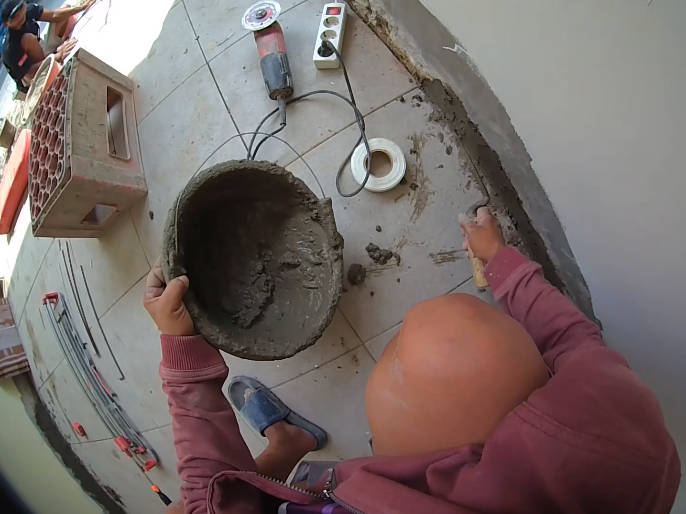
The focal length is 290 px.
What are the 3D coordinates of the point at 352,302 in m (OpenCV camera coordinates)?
(0.019, 0.093, 0.597)

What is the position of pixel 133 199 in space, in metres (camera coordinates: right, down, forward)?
(-0.544, -0.123, 0.605)

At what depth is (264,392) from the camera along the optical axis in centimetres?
61.7

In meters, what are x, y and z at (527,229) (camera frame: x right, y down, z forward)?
(0.368, -0.043, 0.501)

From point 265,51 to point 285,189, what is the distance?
1.128 feet

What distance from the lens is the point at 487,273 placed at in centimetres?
42.2

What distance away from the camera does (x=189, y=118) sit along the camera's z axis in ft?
2.008

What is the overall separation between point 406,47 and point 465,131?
213 mm

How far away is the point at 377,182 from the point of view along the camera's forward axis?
1.779 ft

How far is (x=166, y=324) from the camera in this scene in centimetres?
29.3

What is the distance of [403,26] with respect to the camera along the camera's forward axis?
40.6 cm

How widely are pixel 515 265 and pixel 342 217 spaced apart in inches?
13.49

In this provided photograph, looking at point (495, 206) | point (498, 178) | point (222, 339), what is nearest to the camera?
point (222, 339)

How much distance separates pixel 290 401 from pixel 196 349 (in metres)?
0.395

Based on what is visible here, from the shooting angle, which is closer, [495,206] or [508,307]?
[508,307]

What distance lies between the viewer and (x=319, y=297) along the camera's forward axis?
1.570 feet

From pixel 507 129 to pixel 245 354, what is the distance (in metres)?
0.491

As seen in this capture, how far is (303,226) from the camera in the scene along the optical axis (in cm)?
49.4

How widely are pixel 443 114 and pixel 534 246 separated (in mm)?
339

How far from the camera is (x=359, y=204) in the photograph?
0.580 m

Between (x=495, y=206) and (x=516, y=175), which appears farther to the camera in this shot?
(x=495, y=206)

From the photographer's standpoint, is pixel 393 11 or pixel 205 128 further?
pixel 205 128

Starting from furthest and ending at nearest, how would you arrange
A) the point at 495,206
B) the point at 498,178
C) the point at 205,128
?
the point at 205,128
the point at 495,206
the point at 498,178
